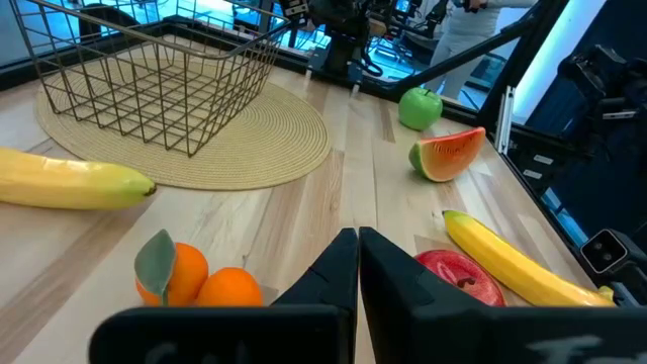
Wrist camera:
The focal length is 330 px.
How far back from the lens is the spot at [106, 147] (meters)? 0.341 meters
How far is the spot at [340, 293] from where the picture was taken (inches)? 2.5 inches
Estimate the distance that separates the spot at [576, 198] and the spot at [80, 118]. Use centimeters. 283.7 centimeters
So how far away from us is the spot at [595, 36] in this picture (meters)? 2.574 meters
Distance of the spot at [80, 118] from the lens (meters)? 0.363 meters
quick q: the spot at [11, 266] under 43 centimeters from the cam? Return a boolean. True
